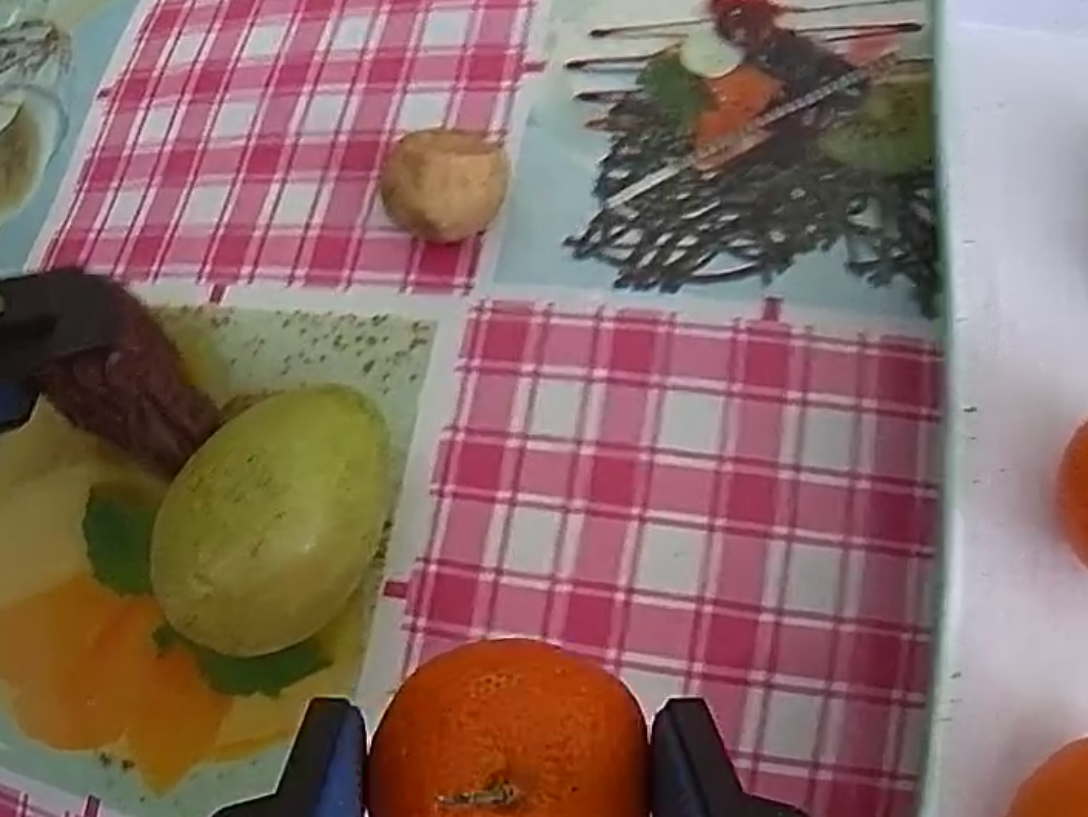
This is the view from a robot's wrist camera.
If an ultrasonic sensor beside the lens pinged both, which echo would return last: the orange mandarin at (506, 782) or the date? the date
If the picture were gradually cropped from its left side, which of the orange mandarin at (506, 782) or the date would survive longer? the orange mandarin
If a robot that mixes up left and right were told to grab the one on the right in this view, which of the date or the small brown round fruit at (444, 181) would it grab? the date
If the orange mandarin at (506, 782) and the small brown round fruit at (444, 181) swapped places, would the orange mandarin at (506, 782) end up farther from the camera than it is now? yes
